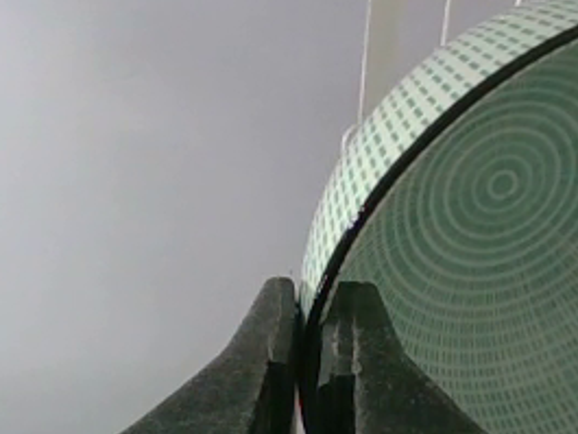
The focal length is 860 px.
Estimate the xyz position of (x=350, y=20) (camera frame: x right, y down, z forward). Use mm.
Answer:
(43, -136, 589)

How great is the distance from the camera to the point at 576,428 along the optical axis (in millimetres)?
180

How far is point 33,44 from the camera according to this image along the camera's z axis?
63.9 cm

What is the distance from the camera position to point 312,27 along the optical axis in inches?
23.47

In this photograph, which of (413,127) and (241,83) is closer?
(413,127)

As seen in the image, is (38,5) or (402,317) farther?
(38,5)

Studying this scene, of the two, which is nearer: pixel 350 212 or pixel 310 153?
pixel 350 212

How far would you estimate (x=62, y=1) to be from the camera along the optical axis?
621 millimetres

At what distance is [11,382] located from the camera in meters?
0.784

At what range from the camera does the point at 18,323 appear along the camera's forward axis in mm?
754

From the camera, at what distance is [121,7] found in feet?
2.020

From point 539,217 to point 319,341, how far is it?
3.15 inches

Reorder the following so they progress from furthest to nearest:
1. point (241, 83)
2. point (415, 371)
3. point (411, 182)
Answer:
point (241, 83) > point (411, 182) > point (415, 371)

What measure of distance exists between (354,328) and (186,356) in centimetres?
63.5

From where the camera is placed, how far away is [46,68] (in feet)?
2.119

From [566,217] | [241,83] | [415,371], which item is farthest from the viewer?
[241,83]

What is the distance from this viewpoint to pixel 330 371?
0.334 ft

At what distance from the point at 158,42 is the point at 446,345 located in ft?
1.588

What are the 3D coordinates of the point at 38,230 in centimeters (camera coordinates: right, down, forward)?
(-20.1, 1.0, 70.9)

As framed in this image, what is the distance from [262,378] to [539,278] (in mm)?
101

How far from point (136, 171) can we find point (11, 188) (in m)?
0.106

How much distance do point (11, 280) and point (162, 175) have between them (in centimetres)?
17.1

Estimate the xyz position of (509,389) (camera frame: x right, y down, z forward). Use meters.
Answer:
(0.047, 0.037, 0.182)
